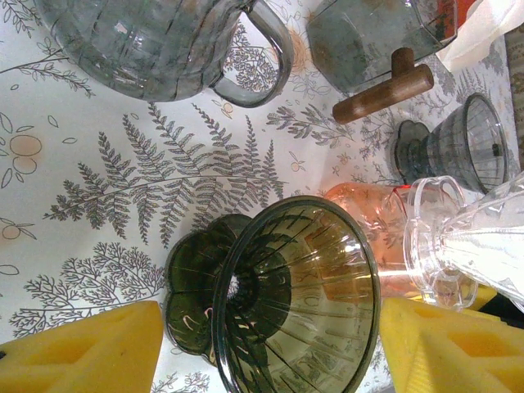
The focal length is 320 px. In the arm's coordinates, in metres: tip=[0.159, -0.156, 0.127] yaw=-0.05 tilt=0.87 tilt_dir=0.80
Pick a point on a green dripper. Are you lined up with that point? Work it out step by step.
Green dripper: at (295, 295)
Where the gripper would land if lowered vertically: (213, 299)
Error right in the picture ~ 0.083 m
Error up in the picture ~ -0.012 m
Picture right, in the arm's axes = (cos(yaw), sin(yaw)) = (cos(-0.05), sin(-0.05)) = (0.999, -0.050)
Picture up, in the arm's axes = (-sin(yaw), cos(yaw)) = (0.050, 0.999)
Move = error right * picture right + error up * picture up = 0.083 * (0.999, -0.050) + (-0.012) * (0.050, 0.999) = (0.082, -0.016) m
New position = tip + move = (0.159, -0.156) + (0.082, -0.016) = (0.241, -0.172) m
Distance to move = sqrt(0.082**2 + (-0.016)**2) = 0.084 m
Lined up (within 0.02 m)? 0.084 >= 0.02, so no
